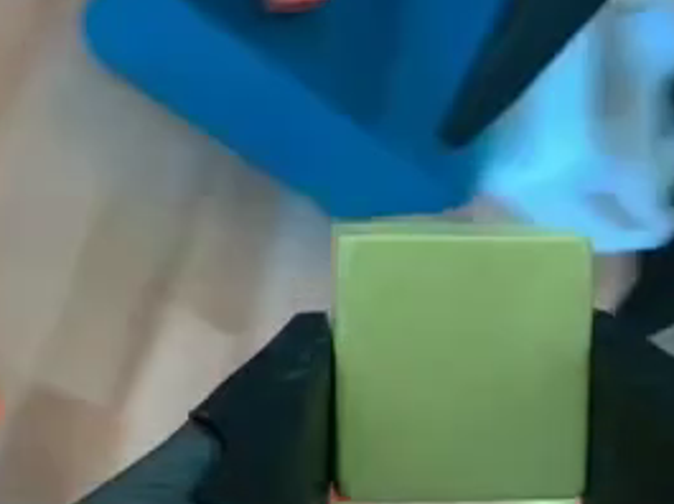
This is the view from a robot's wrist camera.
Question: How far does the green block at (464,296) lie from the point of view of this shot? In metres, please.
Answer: Close to 0.092 metres.

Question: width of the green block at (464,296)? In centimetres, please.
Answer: That'd be about 2.8 centimetres.

